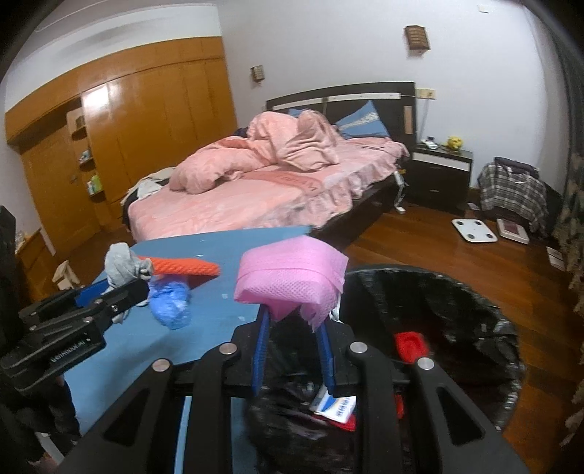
Slicing the image top to bottom at a point between the wooden wardrobe @ (149,104) and the pink wad @ (301,270), would the wooden wardrobe @ (149,104) be in the right or left half? -> left
Would the knotted blue plastic bag @ (169,293) sit on the right once the photo is rotated through 180 degrees? -> yes
Relative to the wooden wardrobe @ (149,104), does the pink wad @ (301,270) belong to the foreground or the background of the shot? -> the foreground
Viewed from the camera, which direction does the wooden wardrobe @ (149,104) move if it trades places with the pink wad @ (301,270): right or left? -> right
If this were one lens of a stereo pair, which would show the larger disparity between left and right images: the pink wad @ (301,270) or the wooden wardrobe @ (149,104)? -> the pink wad
